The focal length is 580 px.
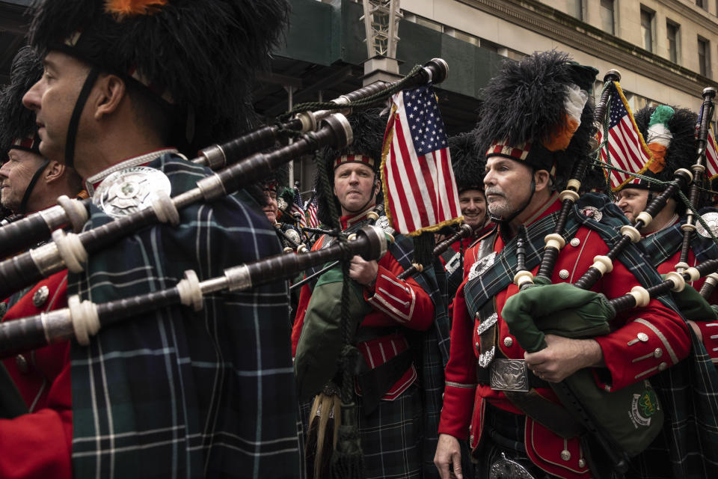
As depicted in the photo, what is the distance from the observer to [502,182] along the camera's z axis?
2.85m

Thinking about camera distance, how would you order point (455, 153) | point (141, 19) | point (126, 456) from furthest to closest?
1. point (455, 153)
2. point (141, 19)
3. point (126, 456)

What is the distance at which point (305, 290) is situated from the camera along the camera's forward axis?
3.70 meters

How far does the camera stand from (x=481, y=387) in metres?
2.74

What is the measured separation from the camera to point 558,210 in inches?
112

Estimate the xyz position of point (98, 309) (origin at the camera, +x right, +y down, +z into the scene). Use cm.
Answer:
(-55, 15, 122)

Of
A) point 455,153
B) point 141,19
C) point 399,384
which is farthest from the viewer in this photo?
point 455,153

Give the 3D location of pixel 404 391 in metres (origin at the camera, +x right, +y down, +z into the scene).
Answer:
(0.26, 0.88, 3.33)

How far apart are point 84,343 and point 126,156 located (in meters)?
0.60

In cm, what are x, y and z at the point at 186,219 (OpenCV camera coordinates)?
(-41, -5, 139)

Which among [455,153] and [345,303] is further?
[455,153]

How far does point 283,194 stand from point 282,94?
7804 millimetres

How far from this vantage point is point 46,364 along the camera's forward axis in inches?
53.3

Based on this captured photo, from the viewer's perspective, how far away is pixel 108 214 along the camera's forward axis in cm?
138

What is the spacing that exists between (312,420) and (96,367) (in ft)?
7.37

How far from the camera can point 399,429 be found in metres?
3.24

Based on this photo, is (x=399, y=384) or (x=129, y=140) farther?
(x=399, y=384)

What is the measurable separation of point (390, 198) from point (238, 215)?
972 millimetres

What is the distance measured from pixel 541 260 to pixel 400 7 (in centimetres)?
1224

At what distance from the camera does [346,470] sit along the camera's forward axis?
1.58 m

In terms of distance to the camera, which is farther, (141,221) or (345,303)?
(345,303)

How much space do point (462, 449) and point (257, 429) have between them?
1.95 meters

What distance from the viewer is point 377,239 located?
1.55 metres
